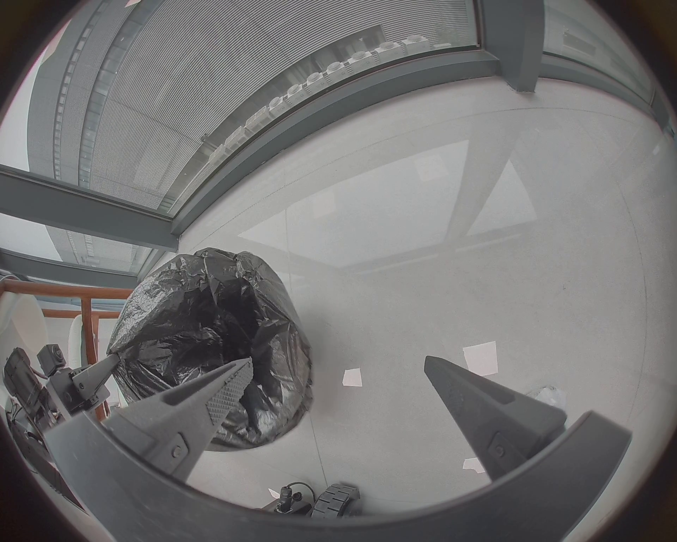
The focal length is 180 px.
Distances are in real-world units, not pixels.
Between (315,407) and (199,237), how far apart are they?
0.76 metres

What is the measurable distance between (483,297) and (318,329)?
0.29m

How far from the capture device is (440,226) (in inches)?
10.72

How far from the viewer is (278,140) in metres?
0.45

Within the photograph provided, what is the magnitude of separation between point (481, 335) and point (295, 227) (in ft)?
1.34

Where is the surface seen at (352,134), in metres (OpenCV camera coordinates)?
(0.035, -0.326, 0.371)

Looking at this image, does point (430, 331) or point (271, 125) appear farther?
point (271, 125)

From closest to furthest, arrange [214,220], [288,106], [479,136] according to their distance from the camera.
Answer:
[479,136] < [288,106] < [214,220]

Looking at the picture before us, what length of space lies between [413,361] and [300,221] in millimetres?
355

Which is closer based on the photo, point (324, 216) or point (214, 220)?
point (324, 216)

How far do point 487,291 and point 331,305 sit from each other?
10.44 inches

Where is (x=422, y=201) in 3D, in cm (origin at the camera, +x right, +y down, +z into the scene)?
(14.8, -12.3, 28.8)

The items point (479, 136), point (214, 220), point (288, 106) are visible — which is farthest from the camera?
point (214, 220)

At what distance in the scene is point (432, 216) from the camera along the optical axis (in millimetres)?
279

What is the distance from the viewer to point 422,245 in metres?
0.28

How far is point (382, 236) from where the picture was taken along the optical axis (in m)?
0.31

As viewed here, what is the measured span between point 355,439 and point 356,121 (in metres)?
0.71

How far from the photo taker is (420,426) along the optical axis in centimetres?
24.0

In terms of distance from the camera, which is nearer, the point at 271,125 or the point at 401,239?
the point at 401,239

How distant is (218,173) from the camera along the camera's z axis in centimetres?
56.7

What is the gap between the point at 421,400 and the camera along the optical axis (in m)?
0.25

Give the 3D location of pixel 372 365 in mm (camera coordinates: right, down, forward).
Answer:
(60, 161, 294)

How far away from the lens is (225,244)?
1.763ft
